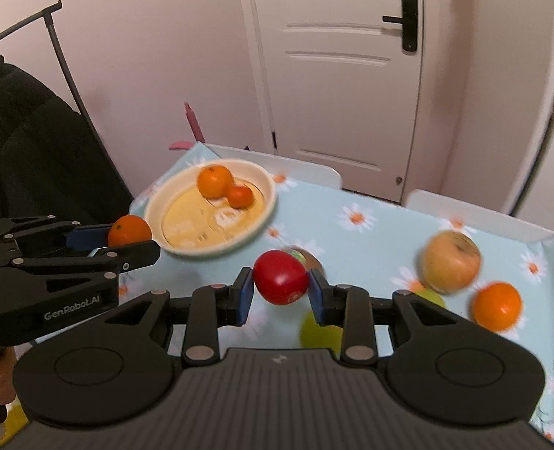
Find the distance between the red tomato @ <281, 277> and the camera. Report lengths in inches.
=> 5 in
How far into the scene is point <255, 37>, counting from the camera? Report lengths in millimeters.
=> 1091 mm
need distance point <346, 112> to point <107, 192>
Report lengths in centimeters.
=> 107 cm
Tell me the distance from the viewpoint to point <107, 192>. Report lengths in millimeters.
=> 614 mm
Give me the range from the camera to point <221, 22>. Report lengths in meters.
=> 0.93 m
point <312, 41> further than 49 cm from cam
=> yes
